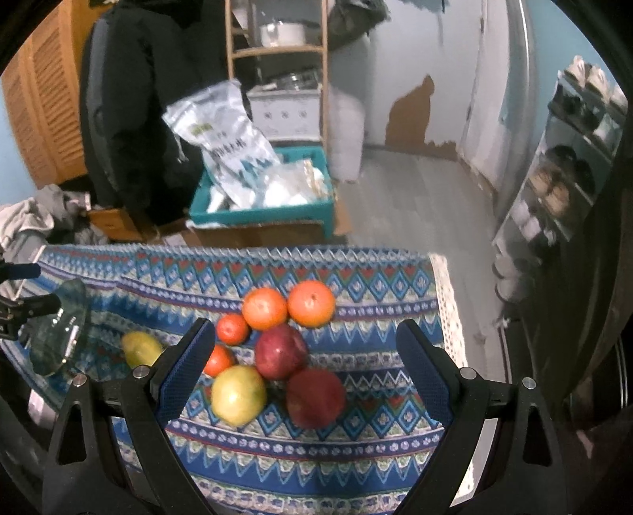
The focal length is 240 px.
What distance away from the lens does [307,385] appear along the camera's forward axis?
0.24m

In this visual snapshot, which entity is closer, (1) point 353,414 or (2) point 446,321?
(1) point 353,414

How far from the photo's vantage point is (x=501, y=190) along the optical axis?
0.99 metres

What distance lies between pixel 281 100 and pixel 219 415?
75.2 centimetres

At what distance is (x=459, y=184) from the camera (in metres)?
1.24

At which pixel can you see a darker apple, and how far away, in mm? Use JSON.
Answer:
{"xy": [315, 398], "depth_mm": 231}

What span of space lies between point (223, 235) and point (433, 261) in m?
0.48

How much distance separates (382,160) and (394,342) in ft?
4.39

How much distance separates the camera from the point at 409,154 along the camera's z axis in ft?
4.83

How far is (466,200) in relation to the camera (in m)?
1.14

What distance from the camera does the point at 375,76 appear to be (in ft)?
3.69

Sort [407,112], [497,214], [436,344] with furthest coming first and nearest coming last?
[407,112] > [497,214] > [436,344]

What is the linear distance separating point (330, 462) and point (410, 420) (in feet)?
0.38

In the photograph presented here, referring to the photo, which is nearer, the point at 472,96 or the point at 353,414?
the point at 353,414

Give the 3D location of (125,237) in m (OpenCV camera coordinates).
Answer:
(-0.852, -0.090, 0.918)

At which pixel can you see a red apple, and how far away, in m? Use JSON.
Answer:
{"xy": [281, 353], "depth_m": 0.267}

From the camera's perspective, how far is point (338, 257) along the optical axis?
404 mm

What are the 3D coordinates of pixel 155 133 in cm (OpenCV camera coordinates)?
(-43.3, -35.2, 53.7)

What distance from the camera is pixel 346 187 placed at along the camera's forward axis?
47.06 inches
